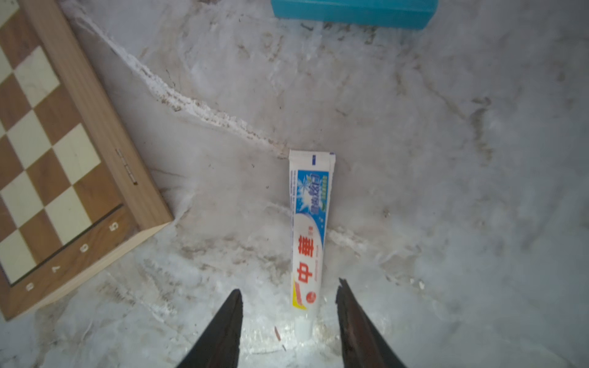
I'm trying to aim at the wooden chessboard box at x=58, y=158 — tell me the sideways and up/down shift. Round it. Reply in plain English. Aligning the claw with the wooden chessboard box in the tool frame takes 14 cm left and 4 cm up.
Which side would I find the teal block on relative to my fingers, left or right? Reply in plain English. The lateral correction needed for the teal block is to the right.
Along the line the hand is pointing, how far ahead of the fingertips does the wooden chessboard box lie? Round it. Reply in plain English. The forward offset of the wooden chessboard box from the gripper's fingertips along the gripper's pointing direction is 5 cm.
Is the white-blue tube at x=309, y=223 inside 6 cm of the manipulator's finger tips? yes
